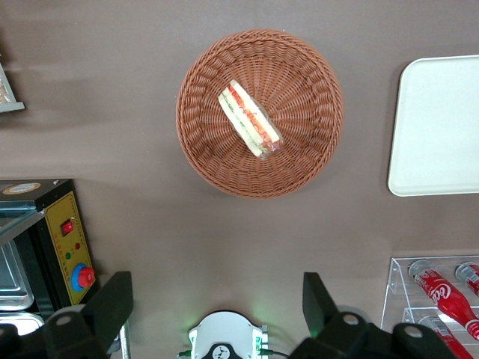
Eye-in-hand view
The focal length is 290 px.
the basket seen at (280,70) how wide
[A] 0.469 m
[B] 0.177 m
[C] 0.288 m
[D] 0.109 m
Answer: C
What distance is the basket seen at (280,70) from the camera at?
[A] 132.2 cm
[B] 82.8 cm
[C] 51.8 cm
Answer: C
